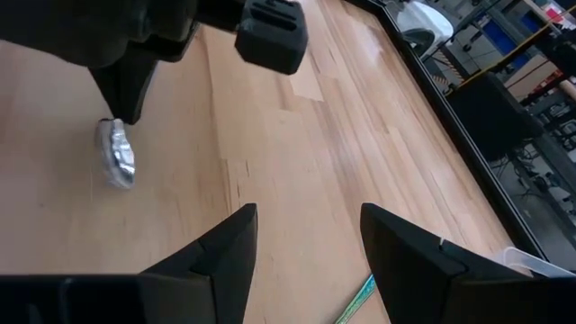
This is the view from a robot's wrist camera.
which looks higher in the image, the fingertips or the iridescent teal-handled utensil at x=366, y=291 The fingertips.
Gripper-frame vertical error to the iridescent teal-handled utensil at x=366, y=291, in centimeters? 11.4 cm down.
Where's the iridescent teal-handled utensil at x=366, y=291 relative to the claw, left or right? Right.
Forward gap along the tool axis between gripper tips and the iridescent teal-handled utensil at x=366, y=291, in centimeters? Roughly 7.8 cm.
